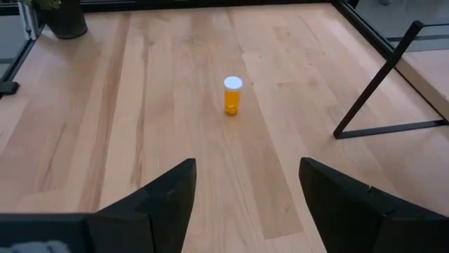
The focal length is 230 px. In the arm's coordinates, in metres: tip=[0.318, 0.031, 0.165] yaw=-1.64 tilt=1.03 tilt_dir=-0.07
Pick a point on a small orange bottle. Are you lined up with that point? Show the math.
Small orange bottle: pixel (233, 81)
Where the gripper would land, going straight down: (233, 246)
Offset right in the image ≈ 0.000 m
Offset up in the image ≈ 0.198 m
Image right, in the arm's axes = (cos(yaw), sin(yaw)) = (cos(-1.64), sin(-1.64)) = (-0.069, -0.998)
Image up, in the arm's axes = (-sin(yaw), cos(yaw)) = (0.998, -0.069)
Move = offset right * image right + offset up * image up = 0.000 * (-0.069, -0.998) + 0.198 * (0.998, -0.069) = (0.198, -0.014) m
New position = tip + move = (0.318, 0.031) + (0.198, -0.014) = (0.516, 0.017) m
Distance to move = sqrt(0.198^2 + (-0.014)^2) = 0.198 m
Lined up (within 0.02 m)? 0.198 >= 0.02, so no
